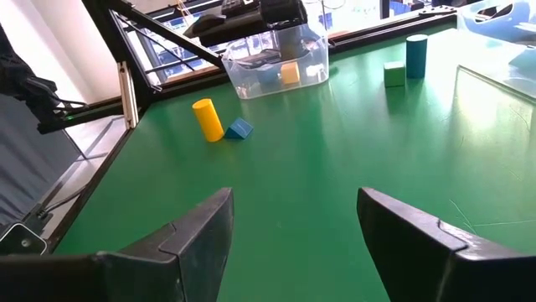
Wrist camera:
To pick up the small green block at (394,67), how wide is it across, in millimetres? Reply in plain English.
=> For the small green block at (394,67), the width is 33 millimetres.
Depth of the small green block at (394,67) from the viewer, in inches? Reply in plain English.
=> The small green block at (394,67) lies at roughly 17.1 inches from the camera.
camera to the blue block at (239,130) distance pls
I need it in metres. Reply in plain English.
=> The blue block at (239,130) sits 0.421 metres from the camera.
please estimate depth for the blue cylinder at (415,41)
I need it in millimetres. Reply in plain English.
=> Seen from the camera, the blue cylinder at (415,41) lies at a depth of 428 millimetres.
